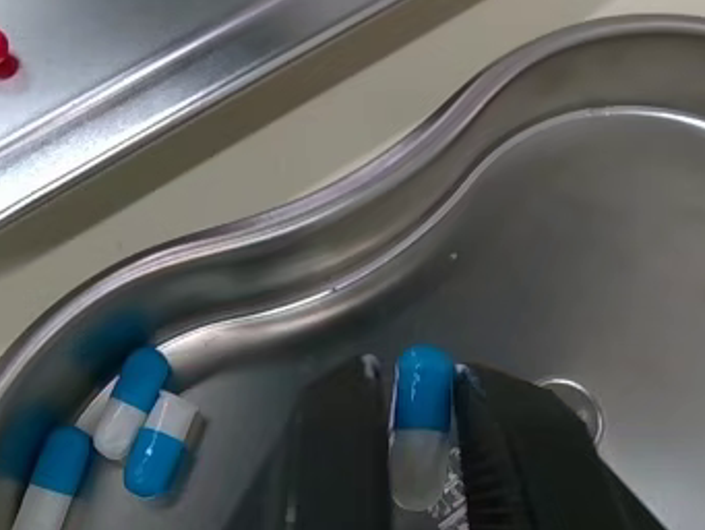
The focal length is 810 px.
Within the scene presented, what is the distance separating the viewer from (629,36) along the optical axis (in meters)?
0.146

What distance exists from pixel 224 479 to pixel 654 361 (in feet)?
0.272

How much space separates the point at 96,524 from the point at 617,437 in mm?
93

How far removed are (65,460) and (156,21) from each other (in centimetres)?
9.8

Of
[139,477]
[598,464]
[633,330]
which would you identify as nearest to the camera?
[598,464]

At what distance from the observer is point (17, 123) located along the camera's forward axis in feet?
0.541

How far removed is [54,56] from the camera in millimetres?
173

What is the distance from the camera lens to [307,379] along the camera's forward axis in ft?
0.471

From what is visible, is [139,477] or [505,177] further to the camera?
[505,177]

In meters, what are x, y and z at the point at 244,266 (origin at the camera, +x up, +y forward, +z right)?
(0.000, 0.134, -0.018)

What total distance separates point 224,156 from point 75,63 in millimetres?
41

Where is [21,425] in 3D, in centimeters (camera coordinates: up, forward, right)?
(-2.5, 12.5, -5.2)

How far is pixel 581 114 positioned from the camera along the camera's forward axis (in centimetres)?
16.4

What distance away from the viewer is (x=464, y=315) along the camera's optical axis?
0.150 m

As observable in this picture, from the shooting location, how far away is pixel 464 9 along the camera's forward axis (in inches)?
6.96

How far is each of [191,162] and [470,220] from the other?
0.184 ft

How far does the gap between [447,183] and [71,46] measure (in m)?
0.087

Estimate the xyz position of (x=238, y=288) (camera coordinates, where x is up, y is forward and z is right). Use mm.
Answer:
(-4, 139, -20)

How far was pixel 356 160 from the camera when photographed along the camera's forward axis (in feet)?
0.532

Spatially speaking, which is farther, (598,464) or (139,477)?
(139,477)

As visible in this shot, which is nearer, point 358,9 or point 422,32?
point 358,9

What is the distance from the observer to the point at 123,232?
0.156 metres

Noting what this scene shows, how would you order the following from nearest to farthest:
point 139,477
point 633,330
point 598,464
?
point 598,464 → point 139,477 → point 633,330
